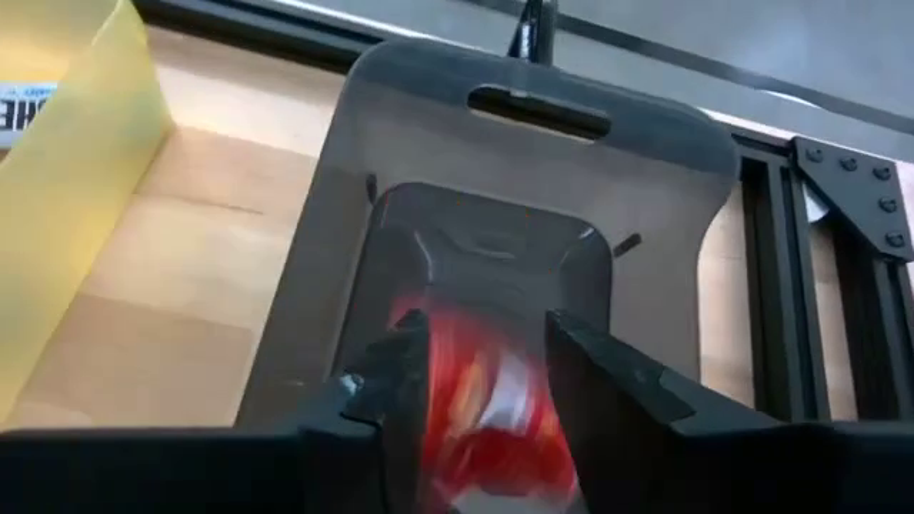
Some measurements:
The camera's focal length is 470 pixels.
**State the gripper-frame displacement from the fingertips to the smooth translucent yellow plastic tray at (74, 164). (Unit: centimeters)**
left: 14.5 centimetres; up: 2.8 centimetres; forward: 6.8 centimetres

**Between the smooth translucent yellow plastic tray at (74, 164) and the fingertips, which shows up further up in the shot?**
the smooth translucent yellow plastic tray at (74, 164)

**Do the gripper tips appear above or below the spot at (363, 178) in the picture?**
below

